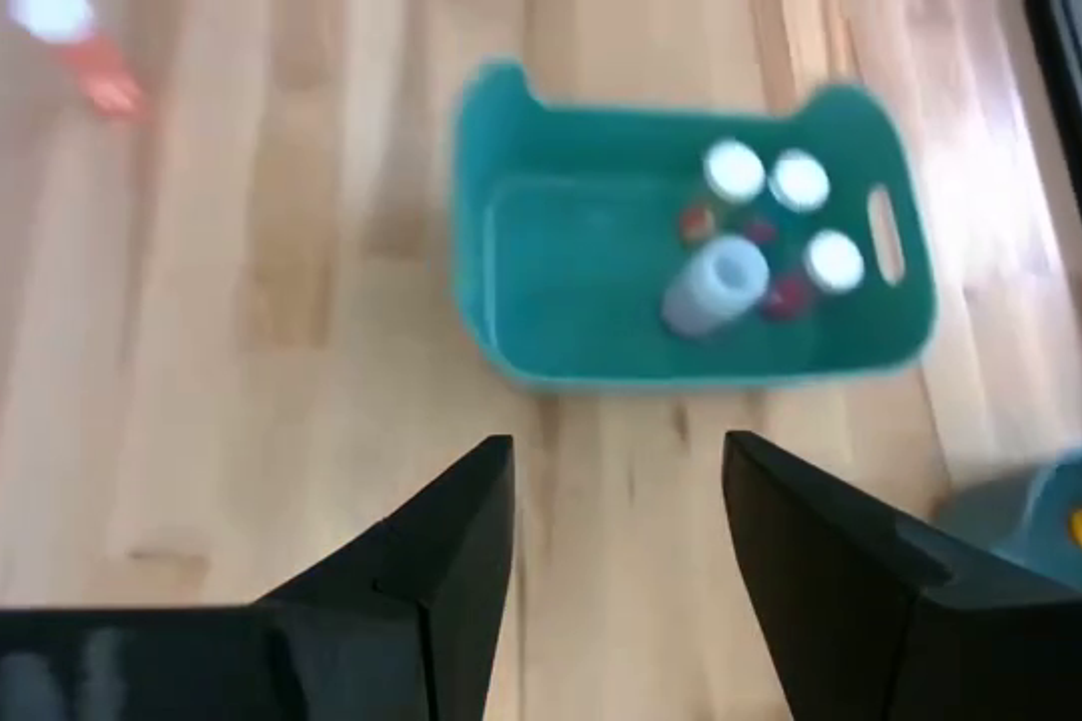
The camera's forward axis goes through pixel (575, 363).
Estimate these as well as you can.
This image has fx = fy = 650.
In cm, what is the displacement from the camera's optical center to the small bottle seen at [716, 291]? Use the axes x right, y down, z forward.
[6.2, -2.7, 27.8]

